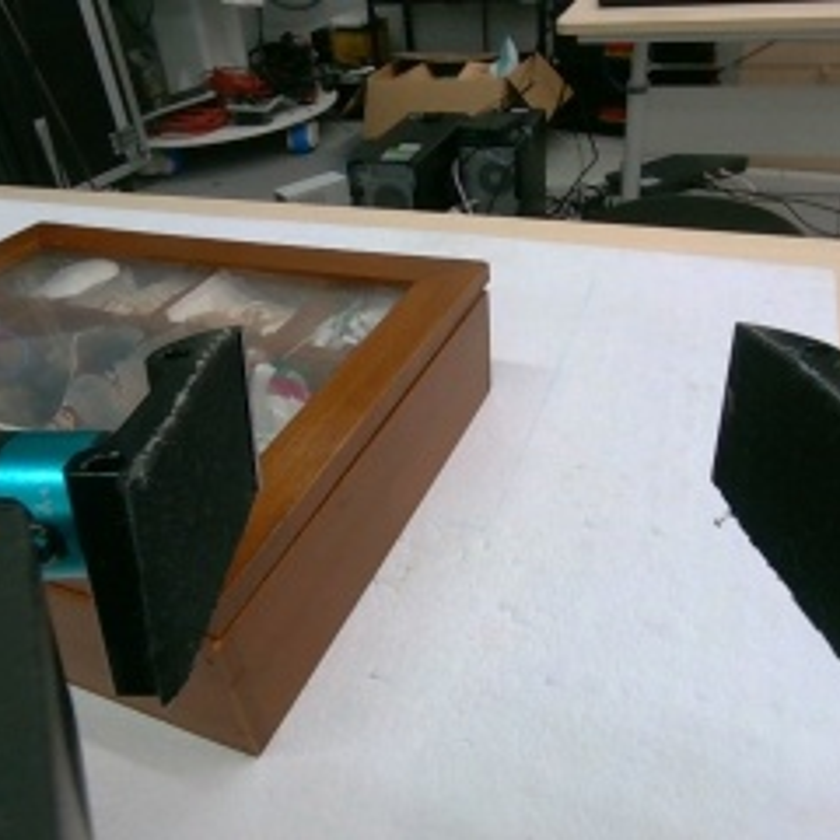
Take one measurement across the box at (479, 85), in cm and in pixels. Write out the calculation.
Real size ≈ 64.8 cm
Endpoints: (368, 99), (559, 76)
Size in pixels = √((559 − 368)² + (99 − 76)²) = 192 px
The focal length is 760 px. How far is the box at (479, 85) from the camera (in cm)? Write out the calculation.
Depth = focal length × real size ÷ size in pixels = 760 × 64.8 ÷ 192 = 256.5 cm
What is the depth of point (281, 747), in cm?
21.7
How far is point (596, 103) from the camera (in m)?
2.717
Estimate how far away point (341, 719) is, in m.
0.222
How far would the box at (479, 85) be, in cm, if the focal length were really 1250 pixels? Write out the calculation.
Depth = focal length × real size ÷ size in pixels = 1250 × 64.8 ÷ 192 = 421.9 cm
